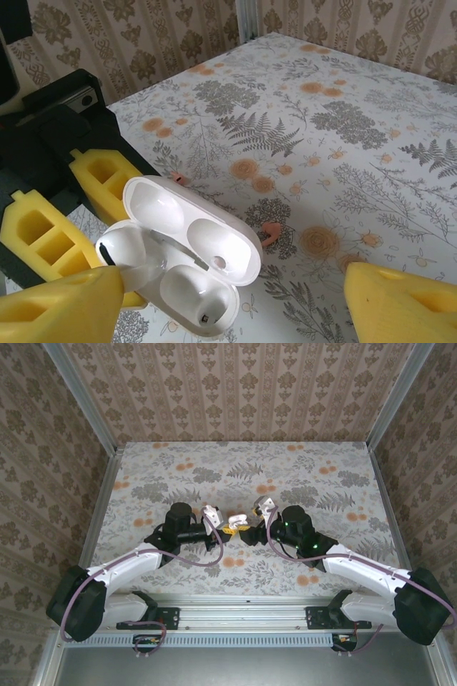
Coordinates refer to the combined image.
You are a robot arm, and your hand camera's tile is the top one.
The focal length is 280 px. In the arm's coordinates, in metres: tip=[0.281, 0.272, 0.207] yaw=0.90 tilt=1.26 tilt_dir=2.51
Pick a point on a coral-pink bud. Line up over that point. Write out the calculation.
Coral-pink bud: at (270, 233)
Where the gripper would land: (234, 278)
Offset right in the image ≈ 0.021 m
Offset up in the image ≈ 0.137 m
Image right, in the arm's axes = (cos(yaw), sin(yaw)) = (cos(0.90), sin(0.90)) = (0.622, 0.783)
Image up, in the arm's axes = (-sin(yaw), cos(yaw)) = (-0.783, 0.622)
Move = offset right × image right + offset up × image up = 0.021 × (0.622, 0.783) + 0.137 × (-0.783, 0.622) = (-0.094, 0.102) m
New position = tip + move = (0.281, 0.272) + (-0.094, 0.102) = (0.187, 0.374) m
Length of the move = √((-0.094)² + 0.102²) = 0.139 m
Lined up before moving (within 0.02 m)? 0.139 ≥ 0.02, so no
